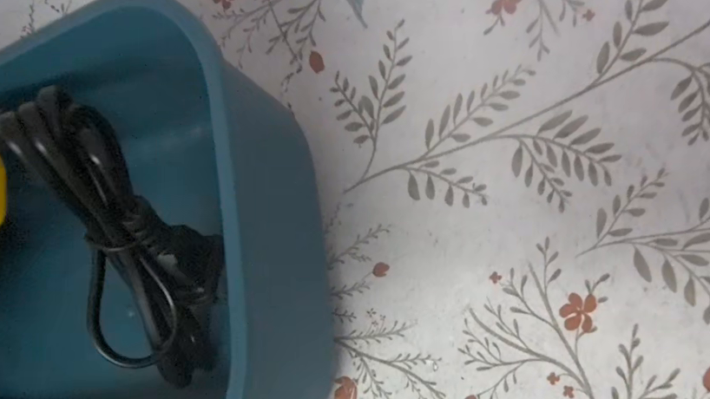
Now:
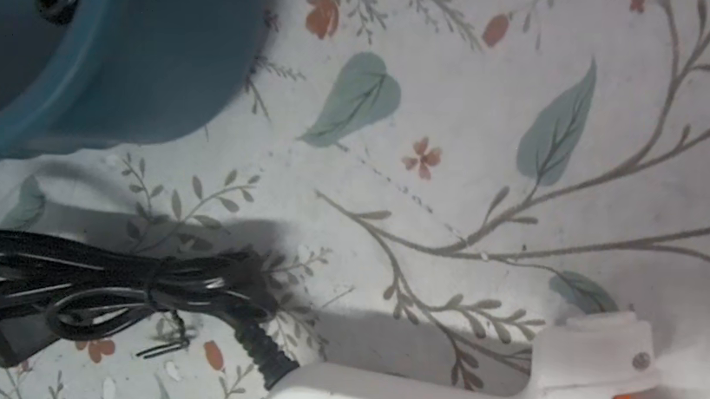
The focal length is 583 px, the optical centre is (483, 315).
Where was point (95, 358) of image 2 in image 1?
out of view
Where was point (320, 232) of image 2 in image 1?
out of view
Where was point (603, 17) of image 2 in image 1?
out of view
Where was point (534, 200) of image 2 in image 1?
out of view
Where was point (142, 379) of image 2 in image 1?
out of view
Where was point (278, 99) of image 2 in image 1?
out of view
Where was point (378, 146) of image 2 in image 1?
out of view
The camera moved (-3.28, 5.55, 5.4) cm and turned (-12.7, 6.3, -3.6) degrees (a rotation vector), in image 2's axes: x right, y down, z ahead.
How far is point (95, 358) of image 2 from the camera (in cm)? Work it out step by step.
Match in image 1: out of view, so can't triangulate
Estimated depth: about 20.8 cm
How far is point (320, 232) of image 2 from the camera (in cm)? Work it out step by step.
Match in image 1: out of view, so can't triangulate
Estimated depth: about 18.0 cm
